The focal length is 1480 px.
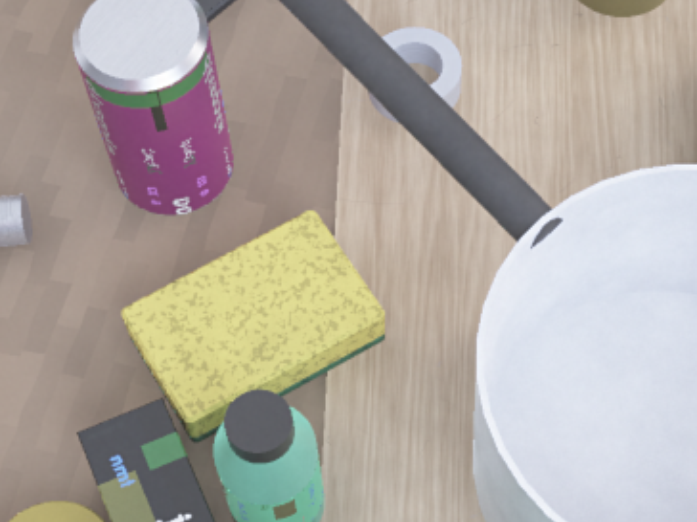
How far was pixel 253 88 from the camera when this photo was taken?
852 mm

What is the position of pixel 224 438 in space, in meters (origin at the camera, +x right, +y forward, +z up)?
(-0.055, 0.653, -0.079)

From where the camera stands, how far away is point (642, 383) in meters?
0.747

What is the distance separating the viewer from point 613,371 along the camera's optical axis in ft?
2.462

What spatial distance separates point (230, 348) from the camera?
29.03 inches

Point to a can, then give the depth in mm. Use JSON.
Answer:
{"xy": [156, 96], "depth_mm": 714}

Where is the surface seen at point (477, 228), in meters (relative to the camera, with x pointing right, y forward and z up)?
(0.069, 0.799, 0.017)

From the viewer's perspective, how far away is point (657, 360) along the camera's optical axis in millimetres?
753

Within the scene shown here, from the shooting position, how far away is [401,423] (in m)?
0.745

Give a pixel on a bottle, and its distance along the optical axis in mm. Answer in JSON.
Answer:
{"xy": [269, 469], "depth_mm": 644}

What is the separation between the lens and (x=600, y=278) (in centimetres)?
75.0

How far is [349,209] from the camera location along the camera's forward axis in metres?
0.808
